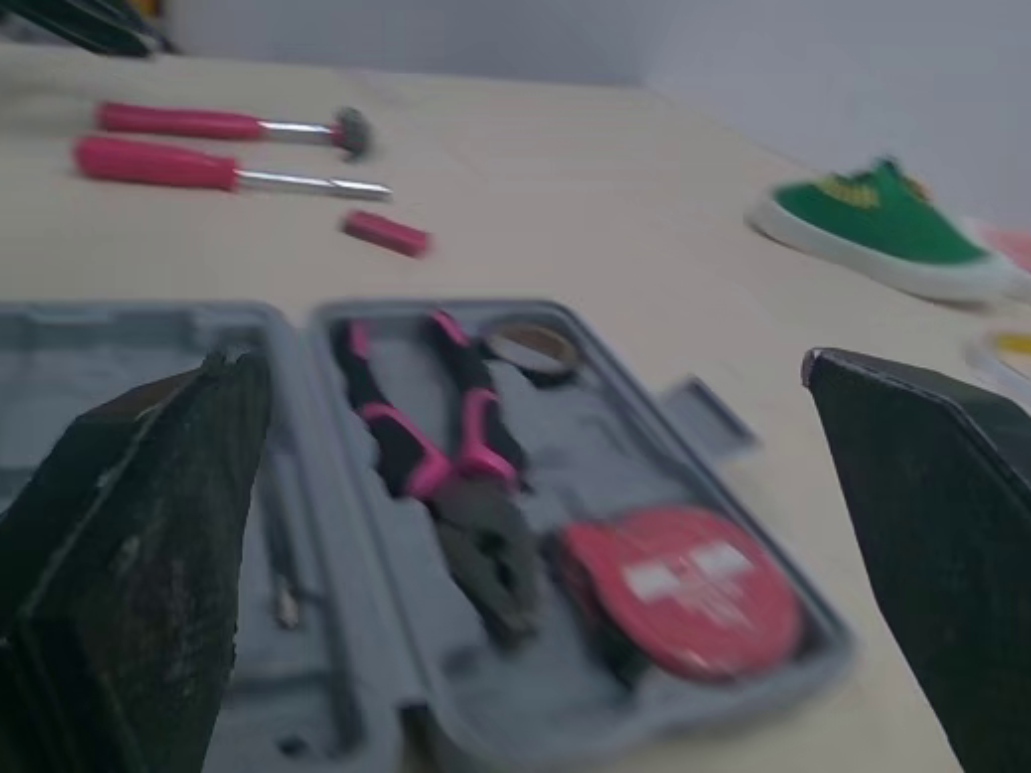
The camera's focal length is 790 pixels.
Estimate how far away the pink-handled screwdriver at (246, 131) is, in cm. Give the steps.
Real size ≈ 17.3 cm
Edges: (102, 128), (372, 135)
Size in pixels = √((372 − 102)² + (135 − 128)²) = 270 px
Distance from the camera = focal length × real size ÷ size in pixels = 790 × 17.3 ÷ 270 = 50.6 cm
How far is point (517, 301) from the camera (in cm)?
35.7
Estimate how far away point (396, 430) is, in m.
0.262
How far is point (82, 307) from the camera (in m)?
0.285
